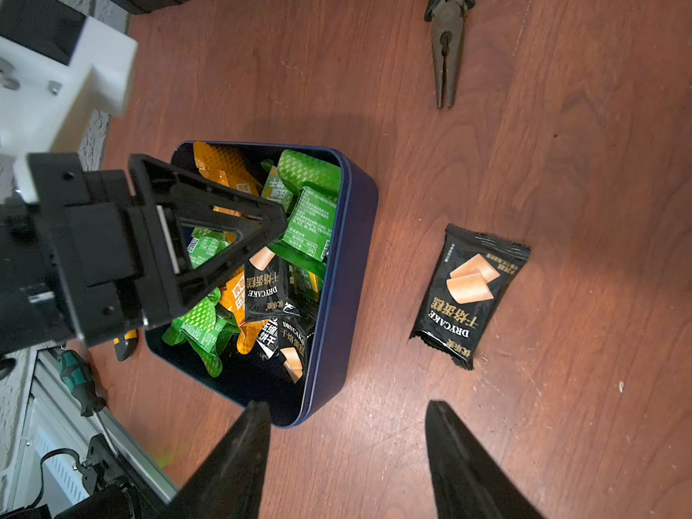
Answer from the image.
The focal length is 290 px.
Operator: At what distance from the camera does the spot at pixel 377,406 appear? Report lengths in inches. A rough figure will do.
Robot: Estimated at 9 inches.
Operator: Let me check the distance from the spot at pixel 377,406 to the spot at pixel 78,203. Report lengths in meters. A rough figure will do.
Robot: 0.22 meters or so.
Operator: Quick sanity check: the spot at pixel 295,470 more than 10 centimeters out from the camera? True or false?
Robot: True
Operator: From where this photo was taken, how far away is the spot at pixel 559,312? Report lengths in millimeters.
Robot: 180 millimeters.
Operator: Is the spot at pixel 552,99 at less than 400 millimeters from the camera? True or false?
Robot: True
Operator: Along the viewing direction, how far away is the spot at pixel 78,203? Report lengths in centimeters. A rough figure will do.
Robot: Looks like 13 centimeters.
